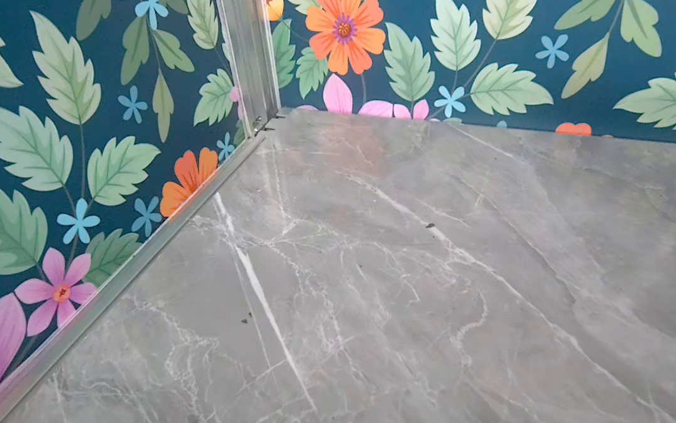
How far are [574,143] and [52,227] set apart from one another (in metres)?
0.427

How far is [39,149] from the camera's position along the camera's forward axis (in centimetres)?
29.4

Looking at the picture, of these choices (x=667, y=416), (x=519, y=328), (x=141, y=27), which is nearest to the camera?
(x=667, y=416)

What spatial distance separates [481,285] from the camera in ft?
0.831

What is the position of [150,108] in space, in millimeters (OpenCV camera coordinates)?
(-165, -84, 380)

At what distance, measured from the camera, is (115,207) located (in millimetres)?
356

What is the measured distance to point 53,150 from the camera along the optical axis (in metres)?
0.303

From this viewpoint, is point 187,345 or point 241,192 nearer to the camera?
point 187,345

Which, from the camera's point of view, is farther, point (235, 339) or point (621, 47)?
point (621, 47)

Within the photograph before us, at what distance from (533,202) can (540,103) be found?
154mm

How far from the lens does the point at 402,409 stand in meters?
0.196

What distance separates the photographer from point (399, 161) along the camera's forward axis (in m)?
0.371

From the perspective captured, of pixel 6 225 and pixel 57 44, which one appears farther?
pixel 57 44

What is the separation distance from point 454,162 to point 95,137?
0.951 feet

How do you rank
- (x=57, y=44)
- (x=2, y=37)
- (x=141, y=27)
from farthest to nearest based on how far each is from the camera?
1. (x=141, y=27)
2. (x=57, y=44)
3. (x=2, y=37)

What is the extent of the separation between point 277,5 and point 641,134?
1.273 ft

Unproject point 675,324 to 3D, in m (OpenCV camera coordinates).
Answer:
(0.183, 0.058, 0.222)

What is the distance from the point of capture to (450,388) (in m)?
0.203

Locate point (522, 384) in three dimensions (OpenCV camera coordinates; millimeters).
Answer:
(90, 80, 201)

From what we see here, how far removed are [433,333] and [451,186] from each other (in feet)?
0.457

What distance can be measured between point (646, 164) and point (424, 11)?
23.5 centimetres

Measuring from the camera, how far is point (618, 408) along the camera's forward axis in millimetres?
188

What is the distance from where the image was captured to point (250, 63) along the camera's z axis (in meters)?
0.481
